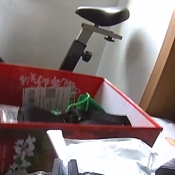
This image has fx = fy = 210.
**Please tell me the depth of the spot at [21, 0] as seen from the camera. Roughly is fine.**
Roughly 1080mm.

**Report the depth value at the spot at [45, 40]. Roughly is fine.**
Roughly 1204mm.

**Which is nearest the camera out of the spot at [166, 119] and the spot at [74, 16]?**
The spot at [166, 119].

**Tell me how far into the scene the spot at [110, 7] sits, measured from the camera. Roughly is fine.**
Roughly 926mm.

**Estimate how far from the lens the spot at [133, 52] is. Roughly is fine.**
Roughly 1011mm.

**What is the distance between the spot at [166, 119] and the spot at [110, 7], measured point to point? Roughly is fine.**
Roughly 550mm.

